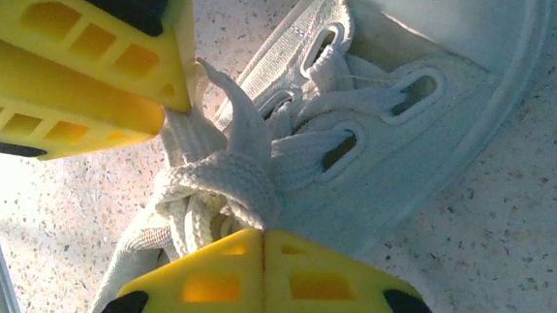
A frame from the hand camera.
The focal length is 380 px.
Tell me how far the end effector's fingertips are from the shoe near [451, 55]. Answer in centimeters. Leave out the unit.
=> 8.6
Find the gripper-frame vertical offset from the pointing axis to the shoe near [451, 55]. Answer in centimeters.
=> up 3.3
